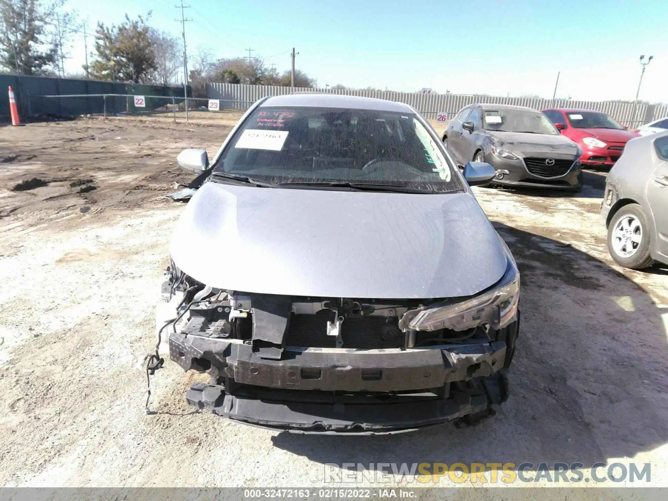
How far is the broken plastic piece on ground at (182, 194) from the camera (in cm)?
362.9
